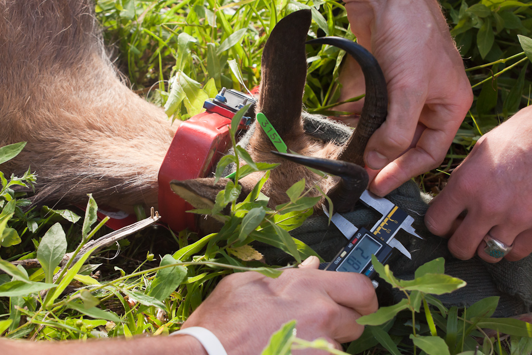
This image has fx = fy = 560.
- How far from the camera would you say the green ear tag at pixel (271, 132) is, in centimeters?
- 51.8 centimeters
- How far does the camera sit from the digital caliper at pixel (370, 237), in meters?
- 0.495 meters
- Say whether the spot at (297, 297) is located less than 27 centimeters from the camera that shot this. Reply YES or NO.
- NO
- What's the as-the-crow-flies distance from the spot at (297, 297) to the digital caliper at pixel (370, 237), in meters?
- 0.089 meters
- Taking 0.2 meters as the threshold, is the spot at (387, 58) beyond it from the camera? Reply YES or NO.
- YES
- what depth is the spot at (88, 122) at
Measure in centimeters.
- 64.0 centimeters
